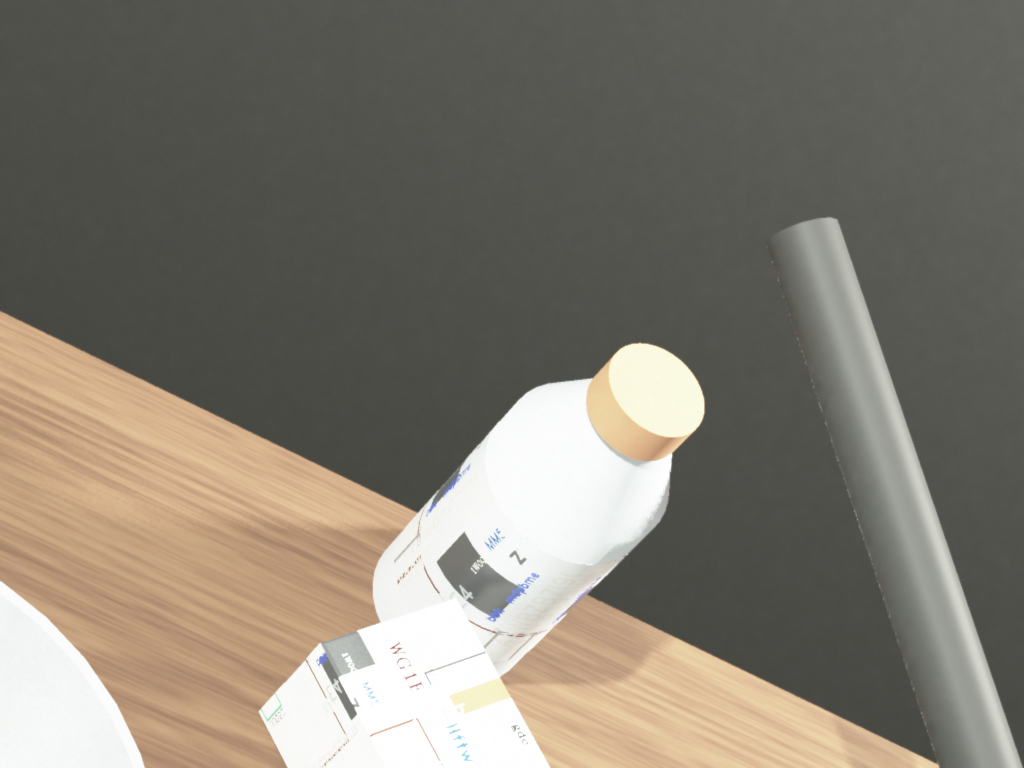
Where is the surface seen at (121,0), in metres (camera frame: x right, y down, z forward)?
(-0.162, -0.159, 1.155)

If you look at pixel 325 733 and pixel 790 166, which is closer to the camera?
pixel 325 733

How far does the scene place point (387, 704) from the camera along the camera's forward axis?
2.505ft

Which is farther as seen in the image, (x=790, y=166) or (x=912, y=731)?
(x=912, y=731)

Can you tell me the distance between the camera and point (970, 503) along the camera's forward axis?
1289 mm

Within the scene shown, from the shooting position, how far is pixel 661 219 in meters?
1.191

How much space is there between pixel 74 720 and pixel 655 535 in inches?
26.21

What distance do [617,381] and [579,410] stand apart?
1.7 centimetres

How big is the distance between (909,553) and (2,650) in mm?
250

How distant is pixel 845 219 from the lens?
3.841 feet

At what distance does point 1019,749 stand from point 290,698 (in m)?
0.724

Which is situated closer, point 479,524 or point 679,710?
point 479,524

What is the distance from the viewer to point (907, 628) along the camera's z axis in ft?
2.540

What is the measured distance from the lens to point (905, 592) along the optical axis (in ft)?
2.541

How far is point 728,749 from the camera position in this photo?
872mm

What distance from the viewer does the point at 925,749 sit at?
4.716 ft

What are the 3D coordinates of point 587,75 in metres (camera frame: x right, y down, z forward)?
(0.031, -0.126, 1.138)
